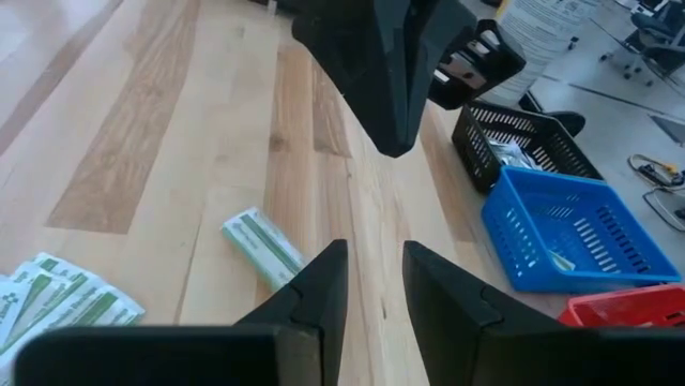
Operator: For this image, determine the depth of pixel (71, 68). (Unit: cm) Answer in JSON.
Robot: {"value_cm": 30.6}
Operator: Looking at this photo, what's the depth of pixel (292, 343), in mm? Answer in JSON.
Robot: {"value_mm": 40}
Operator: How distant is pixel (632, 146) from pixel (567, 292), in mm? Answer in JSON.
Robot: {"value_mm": 3664}
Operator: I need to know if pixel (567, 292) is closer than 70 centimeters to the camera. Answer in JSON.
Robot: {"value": true}
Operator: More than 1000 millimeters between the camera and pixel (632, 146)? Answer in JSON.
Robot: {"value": true}
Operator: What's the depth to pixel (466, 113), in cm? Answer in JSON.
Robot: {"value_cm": 40.3}
